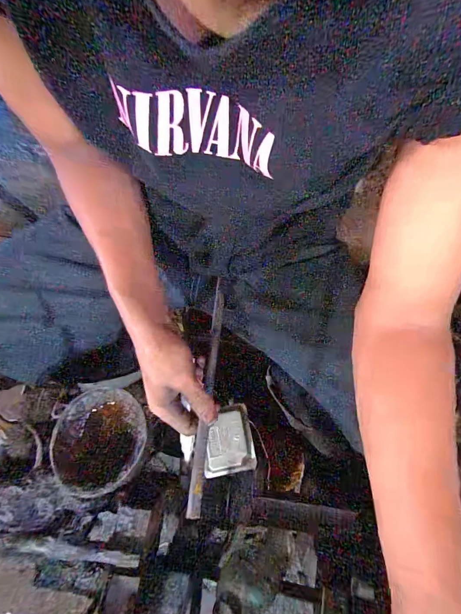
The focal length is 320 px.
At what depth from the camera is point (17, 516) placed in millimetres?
375

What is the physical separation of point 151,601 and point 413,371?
0.36 m

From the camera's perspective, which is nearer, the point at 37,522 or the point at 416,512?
the point at 416,512

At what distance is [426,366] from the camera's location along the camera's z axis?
0.26 meters

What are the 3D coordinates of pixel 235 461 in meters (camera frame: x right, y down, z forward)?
(0.006, 0.202, 0.417)

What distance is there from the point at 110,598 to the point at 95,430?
7.03 inches

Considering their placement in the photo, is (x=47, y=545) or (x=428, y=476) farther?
(x=47, y=545)

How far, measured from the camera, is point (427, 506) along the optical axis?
22.7cm

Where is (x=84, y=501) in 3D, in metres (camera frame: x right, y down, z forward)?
(-0.177, 0.236, 0.388)

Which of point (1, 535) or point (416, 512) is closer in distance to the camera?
point (416, 512)

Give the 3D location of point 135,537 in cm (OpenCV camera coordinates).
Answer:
(-11.0, 26.6, 36.9)

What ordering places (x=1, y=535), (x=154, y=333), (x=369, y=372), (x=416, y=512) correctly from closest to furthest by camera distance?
(x=416, y=512) → (x=369, y=372) → (x=154, y=333) → (x=1, y=535)

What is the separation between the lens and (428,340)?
0.867 feet

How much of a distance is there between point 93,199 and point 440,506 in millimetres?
421

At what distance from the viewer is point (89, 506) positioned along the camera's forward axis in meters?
0.39

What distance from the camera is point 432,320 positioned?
0.26m

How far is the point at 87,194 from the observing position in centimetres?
36.3

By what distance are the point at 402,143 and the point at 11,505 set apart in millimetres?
545

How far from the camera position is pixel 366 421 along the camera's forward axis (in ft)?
0.93

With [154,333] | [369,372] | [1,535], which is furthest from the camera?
[1,535]

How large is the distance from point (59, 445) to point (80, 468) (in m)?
0.04

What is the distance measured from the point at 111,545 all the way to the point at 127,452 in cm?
9.8

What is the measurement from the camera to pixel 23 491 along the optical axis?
384 mm
